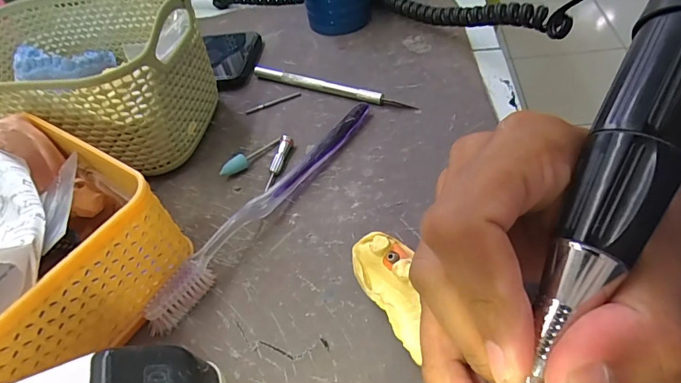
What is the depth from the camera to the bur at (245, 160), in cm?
28.1
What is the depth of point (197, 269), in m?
0.241
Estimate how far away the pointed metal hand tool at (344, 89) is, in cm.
31.7
